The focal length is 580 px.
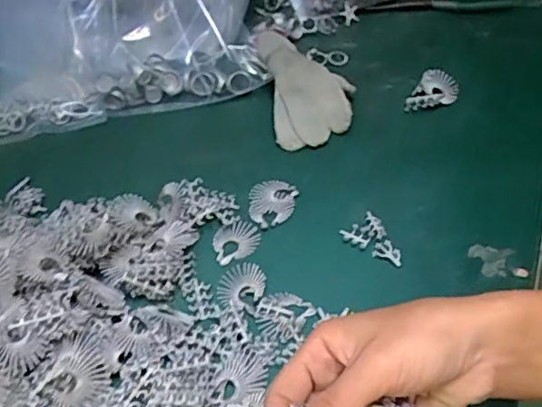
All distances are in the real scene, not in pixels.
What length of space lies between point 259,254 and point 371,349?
0.24m

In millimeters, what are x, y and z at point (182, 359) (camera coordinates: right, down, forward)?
(-64, 114, 422)

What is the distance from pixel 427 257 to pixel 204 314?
7.35 inches

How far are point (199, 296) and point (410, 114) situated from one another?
292mm

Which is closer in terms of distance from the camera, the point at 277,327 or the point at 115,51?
the point at 277,327

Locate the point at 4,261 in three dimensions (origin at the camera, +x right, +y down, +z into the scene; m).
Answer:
(-0.195, 0.042, 0.423)

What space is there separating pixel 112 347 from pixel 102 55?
1.156 feet

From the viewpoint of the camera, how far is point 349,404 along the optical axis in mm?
255

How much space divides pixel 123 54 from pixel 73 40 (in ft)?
0.21

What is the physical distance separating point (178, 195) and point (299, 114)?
15.5 cm

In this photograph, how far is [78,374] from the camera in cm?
40.9

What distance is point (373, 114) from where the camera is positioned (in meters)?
0.60

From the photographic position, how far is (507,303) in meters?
0.28

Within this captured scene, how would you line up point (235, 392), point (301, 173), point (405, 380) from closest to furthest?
point (405, 380) < point (235, 392) < point (301, 173)

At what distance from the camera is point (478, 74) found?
63.2 centimetres

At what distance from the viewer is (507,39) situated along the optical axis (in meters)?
0.68

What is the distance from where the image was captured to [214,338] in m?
0.44

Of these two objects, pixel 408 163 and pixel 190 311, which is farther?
pixel 408 163

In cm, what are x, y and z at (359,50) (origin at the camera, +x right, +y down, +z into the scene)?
(10.3, -17.8, 67.4)

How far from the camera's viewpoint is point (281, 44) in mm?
641

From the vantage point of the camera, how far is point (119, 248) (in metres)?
0.49

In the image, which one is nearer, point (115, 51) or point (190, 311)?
point (190, 311)

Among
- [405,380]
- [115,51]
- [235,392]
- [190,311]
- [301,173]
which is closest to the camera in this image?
[405,380]
